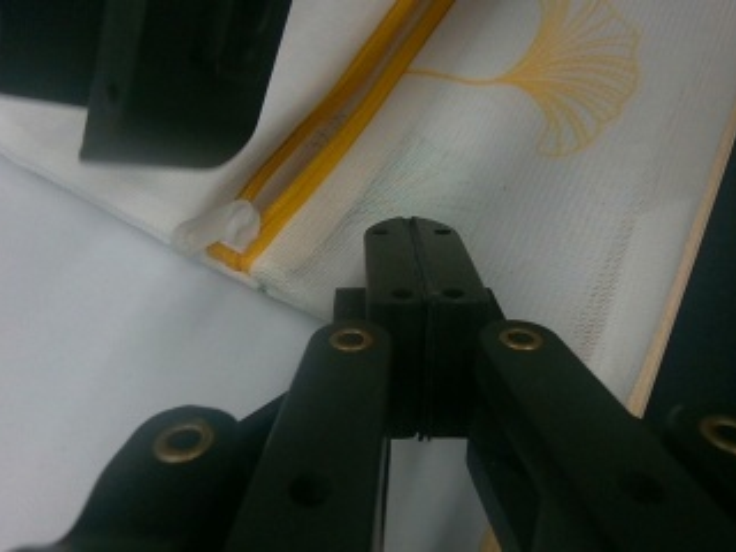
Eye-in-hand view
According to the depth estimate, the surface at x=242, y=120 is 3.4 inches from the camera.
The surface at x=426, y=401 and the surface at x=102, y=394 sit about 3.2 inches from each other.
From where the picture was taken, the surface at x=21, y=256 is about 5.3 inches away.
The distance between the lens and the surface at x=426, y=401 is 2.7 inches.
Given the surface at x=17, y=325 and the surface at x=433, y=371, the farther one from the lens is the surface at x=17, y=325.
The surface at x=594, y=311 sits 4.2 inches from the camera.
